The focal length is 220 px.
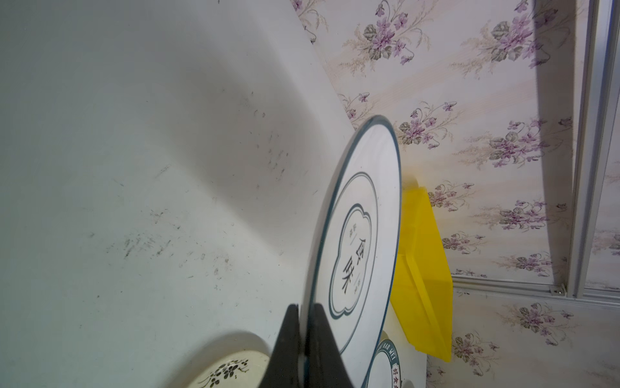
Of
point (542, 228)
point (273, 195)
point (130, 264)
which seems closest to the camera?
point (130, 264)

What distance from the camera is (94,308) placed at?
0.535 ft

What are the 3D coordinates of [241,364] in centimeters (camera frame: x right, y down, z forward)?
(-7.0, 17.7, 23.8)

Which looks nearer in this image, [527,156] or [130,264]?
[130,264]

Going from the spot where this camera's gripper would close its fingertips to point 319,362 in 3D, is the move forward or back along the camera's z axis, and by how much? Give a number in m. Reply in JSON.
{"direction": "back", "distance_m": 0.032}

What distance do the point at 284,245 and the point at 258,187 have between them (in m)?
0.09

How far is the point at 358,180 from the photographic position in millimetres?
135

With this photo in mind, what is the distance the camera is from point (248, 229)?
0.888 feet

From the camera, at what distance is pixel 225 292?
23.9 cm

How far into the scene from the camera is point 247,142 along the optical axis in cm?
28.8

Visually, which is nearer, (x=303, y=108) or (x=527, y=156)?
(x=303, y=108)

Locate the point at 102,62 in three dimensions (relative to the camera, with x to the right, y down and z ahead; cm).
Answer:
(-17.3, -10.2, 18.4)

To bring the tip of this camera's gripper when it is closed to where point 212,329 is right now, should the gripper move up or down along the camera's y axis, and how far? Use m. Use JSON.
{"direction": "down", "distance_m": 0.082}

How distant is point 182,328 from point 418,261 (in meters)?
0.72

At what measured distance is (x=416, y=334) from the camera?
0.57 metres

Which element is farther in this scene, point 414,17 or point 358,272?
point 414,17

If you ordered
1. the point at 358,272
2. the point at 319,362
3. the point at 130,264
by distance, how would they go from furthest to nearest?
the point at 130,264
the point at 358,272
the point at 319,362

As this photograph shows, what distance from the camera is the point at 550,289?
0.71 metres

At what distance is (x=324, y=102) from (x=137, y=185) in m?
0.35

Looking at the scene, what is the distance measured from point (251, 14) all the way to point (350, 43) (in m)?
0.21

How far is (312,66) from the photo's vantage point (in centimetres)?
42.6

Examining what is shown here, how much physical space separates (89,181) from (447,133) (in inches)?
24.42

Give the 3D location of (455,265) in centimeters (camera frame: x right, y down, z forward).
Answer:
(57.0, 26.4, 82.9)

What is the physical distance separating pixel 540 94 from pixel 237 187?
57.3cm

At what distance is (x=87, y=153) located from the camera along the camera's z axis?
171 millimetres

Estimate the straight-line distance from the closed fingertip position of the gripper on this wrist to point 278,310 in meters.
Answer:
0.22

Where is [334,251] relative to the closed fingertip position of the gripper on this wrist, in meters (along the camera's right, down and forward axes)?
(0.017, -0.019, 0.031)
